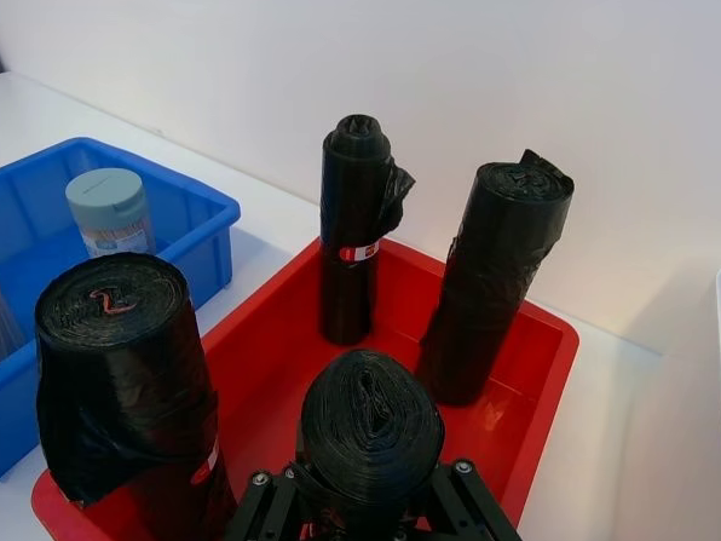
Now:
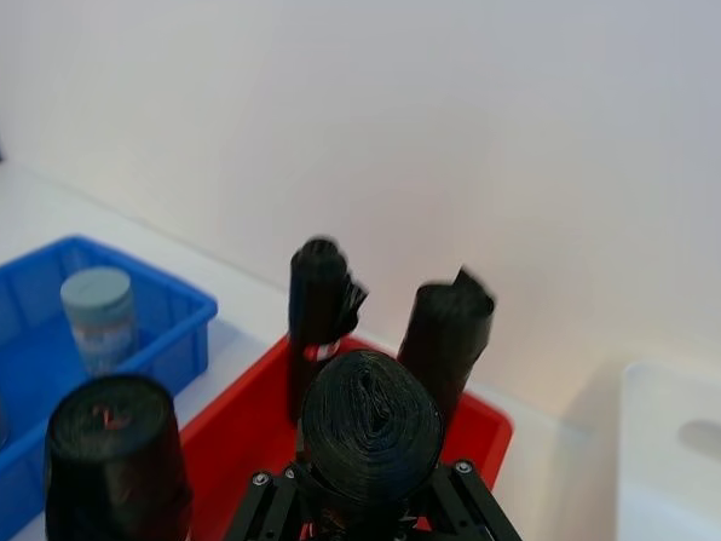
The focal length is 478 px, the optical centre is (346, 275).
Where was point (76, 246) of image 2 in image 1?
[83, 148]
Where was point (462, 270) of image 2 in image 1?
[527, 154]
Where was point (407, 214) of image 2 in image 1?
[454, 102]
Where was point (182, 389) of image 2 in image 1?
[204, 302]
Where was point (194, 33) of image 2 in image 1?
out of view
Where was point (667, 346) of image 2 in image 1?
out of view
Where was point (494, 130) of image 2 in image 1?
out of view
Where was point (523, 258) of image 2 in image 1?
[592, 148]
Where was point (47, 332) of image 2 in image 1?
[59, 243]
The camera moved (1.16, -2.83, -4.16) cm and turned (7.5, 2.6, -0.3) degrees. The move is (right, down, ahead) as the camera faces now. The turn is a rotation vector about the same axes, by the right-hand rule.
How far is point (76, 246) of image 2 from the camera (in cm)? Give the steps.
In image 1: (83, 148)
Lens distortion: small
Corrected for the turn = (83, 148) rotated by (-7.5, -2.6, 0.3) degrees = (62, 209)
Disparity in y = 209 − 246 = -37 px
Pixels from centre = 209 − 275 = -66 px
Depth = (focal length × move down − pixels from centre × move ahead) ÷ disparity = (478 × (-2.83) − (-66) × (-4.16)) ÷ (-37) = (-1352.74 − 274.56) ÷ (-37) = -1627.3 ÷ (-37) = 44.0 cm
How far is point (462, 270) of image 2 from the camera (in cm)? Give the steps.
In image 1: (527, 154)
Lens distortion: small
Corrected for the turn = (527, 154) rotated by (-7.5, -2.6, 0.3) degrees = (499, 221)
Disparity in y = 221 − 270 = -49 px
Pixels from centre = 221 − 275 = -54 px
Depth = (focal length × move down − pixels from centre × move ahead) ÷ disparity = (478 × (-2.83) − (-54) × (-4.16)) ÷ (-49) = (-1352.74 − 224.64) ÷ (-49) = -1577.38 ÷ (-49) = 32.2 cm
